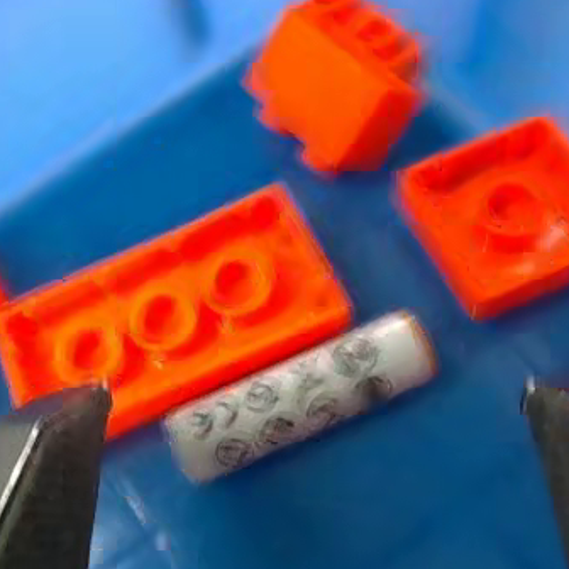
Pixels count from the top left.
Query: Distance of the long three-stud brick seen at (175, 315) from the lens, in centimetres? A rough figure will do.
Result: 13 centimetres.
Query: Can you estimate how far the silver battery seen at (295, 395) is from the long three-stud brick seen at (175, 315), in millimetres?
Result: 29 millimetres.
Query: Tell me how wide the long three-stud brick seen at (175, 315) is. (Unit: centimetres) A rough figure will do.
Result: 3 centimetres.
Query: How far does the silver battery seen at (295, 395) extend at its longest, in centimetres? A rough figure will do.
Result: 5 centimetres.
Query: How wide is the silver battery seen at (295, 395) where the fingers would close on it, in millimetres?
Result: 15 millimetres.
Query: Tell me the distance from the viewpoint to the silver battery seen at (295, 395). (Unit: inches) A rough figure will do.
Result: 5 inches.
